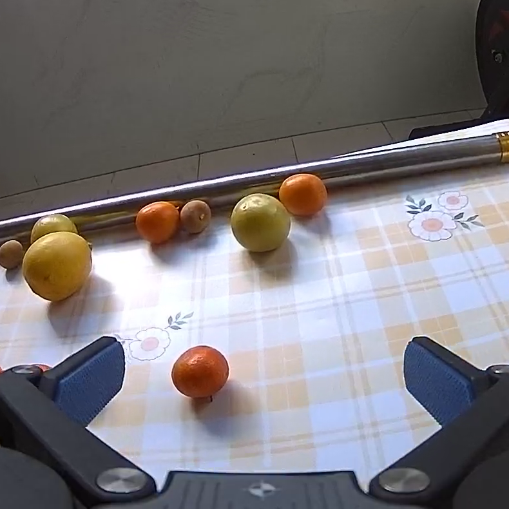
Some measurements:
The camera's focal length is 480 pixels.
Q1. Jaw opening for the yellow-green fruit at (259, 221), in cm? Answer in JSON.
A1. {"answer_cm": 4.7}

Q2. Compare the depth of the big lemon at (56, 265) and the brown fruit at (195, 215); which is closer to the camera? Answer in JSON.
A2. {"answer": "big lemon"}

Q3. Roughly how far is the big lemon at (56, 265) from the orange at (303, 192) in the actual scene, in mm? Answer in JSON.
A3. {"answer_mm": 212}

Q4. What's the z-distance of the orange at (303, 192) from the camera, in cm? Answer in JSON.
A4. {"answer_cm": 40.1}

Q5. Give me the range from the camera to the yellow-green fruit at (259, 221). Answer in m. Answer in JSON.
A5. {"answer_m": 0.373}

